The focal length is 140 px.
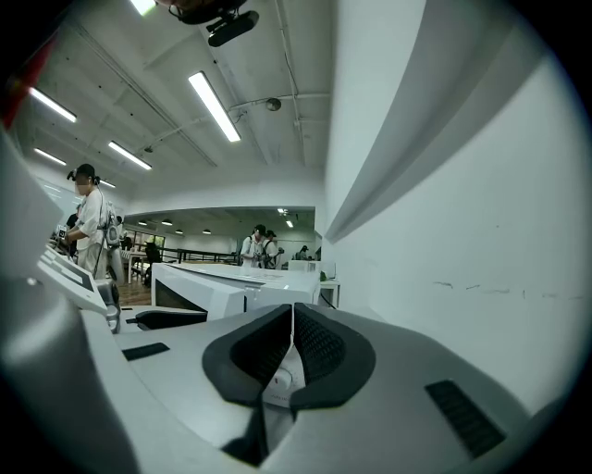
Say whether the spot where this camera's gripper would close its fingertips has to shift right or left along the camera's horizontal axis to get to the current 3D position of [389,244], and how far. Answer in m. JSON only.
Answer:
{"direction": "right", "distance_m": 0.480}

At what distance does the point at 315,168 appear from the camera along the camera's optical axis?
9.500 feet

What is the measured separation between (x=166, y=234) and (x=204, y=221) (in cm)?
201.1

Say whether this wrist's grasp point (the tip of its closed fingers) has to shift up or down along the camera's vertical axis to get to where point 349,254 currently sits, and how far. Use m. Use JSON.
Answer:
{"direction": "down", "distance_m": 0.157}

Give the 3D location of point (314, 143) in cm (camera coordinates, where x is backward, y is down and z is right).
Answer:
(-226.1, -162.8, 35.0)

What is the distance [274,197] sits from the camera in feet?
9.554

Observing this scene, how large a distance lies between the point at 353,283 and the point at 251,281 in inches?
45.93

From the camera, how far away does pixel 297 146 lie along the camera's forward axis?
2.511m

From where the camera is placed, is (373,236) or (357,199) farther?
(357,199)

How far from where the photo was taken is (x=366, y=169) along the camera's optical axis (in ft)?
1.953

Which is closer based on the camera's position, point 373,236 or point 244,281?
point 244,281

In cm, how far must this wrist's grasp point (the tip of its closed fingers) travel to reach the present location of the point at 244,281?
16.0

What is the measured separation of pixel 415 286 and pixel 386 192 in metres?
0.487

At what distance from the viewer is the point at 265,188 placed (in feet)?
9.758

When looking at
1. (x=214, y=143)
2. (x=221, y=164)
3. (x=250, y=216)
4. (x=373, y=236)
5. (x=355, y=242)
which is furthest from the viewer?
(x=250, y=216)

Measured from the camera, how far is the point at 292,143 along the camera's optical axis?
2.455 metres

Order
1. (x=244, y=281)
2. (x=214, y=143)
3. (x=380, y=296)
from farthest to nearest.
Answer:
1. (x=214, y=143)
2. (x=380, y=296)
3. (x=244, y=281)

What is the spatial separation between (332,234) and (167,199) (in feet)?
15.535

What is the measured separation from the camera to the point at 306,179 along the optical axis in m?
2.888

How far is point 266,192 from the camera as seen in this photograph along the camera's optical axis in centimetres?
295.7

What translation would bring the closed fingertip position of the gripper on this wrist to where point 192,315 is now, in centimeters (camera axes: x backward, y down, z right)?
(-3.1, 4.8, -12.0)

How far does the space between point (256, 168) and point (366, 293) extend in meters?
3.302

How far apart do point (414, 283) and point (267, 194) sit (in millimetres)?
2923

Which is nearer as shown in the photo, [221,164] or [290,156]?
[290,156]

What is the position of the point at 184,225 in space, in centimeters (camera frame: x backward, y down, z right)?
(-445.9, -32.6, -413.2)

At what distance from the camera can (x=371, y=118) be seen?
0.413 metres

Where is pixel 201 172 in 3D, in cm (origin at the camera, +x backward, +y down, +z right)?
(-330.9, -172.1, -261.5)
